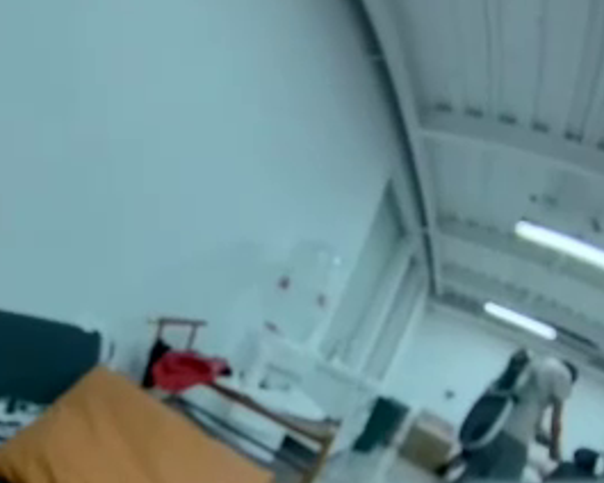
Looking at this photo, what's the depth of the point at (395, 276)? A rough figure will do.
Along the camera's viewing axis, the point at (395, 276) is 438 centimetres out.

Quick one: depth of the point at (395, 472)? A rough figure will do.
From the lens, the point at (395, 472) is about 309 centimetres away.

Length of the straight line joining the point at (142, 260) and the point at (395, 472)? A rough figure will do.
The distance of the point at (142, 260) from the point at (395, 472) is about 342 centimetres.

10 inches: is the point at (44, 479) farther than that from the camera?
Yes

